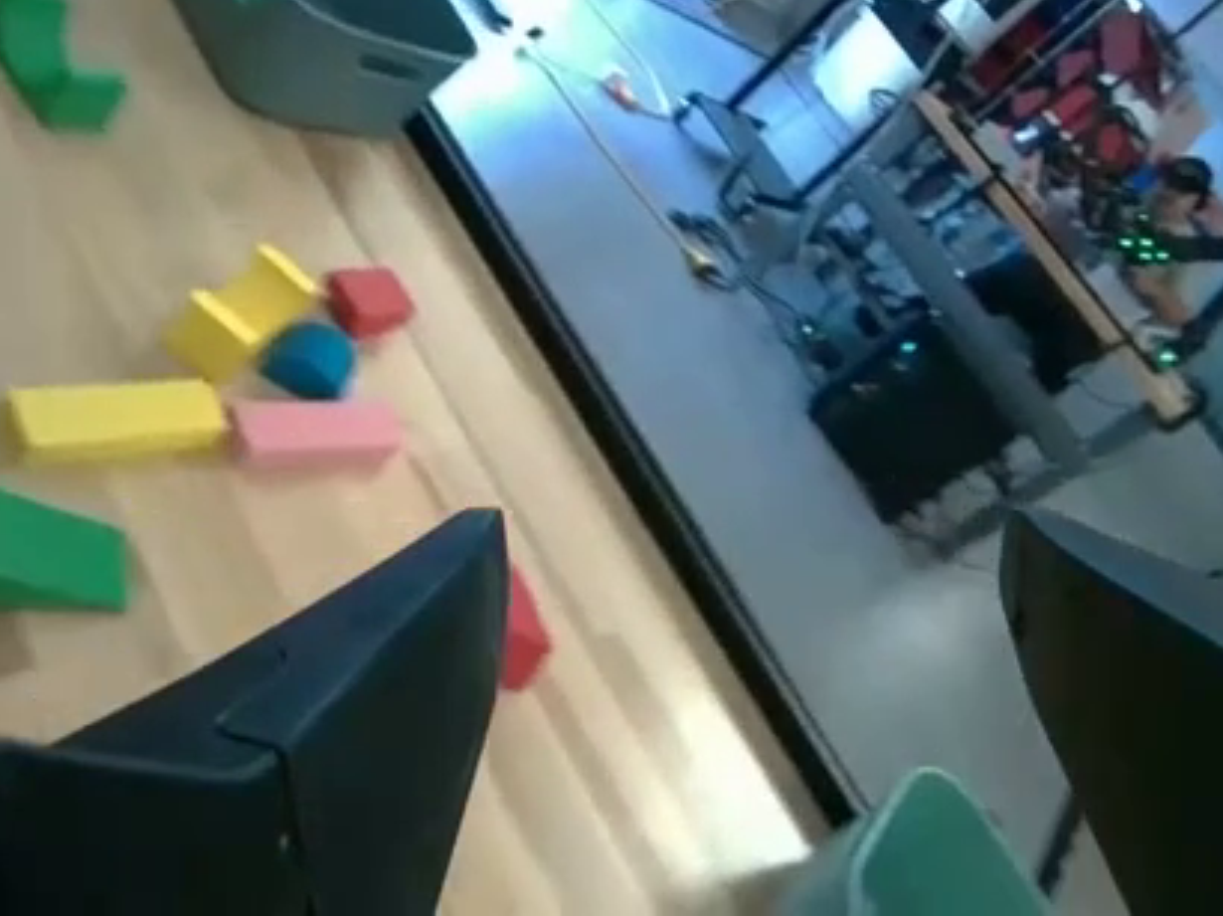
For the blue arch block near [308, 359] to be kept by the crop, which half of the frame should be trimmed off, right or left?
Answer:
Right
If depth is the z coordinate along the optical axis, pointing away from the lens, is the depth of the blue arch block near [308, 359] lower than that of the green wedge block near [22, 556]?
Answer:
No
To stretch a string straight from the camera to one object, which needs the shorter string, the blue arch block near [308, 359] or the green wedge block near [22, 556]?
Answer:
The green wedge block
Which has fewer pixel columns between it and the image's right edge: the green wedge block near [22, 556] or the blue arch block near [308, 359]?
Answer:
The blue arch block
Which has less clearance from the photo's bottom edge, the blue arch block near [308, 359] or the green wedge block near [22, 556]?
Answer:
The green wedge block
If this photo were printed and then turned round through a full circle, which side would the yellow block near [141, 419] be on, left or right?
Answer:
Left
